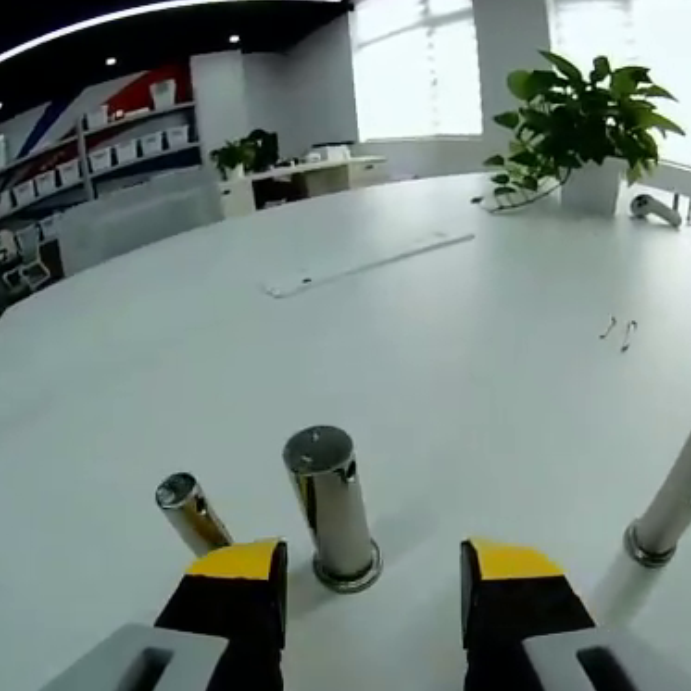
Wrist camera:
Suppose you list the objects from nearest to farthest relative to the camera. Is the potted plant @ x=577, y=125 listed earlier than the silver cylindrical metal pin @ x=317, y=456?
no
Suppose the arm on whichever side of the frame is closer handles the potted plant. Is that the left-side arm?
no
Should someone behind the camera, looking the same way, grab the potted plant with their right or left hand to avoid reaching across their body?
right
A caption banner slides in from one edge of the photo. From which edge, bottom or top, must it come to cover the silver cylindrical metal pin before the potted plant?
bottom
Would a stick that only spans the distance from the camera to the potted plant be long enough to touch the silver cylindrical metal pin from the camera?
yes
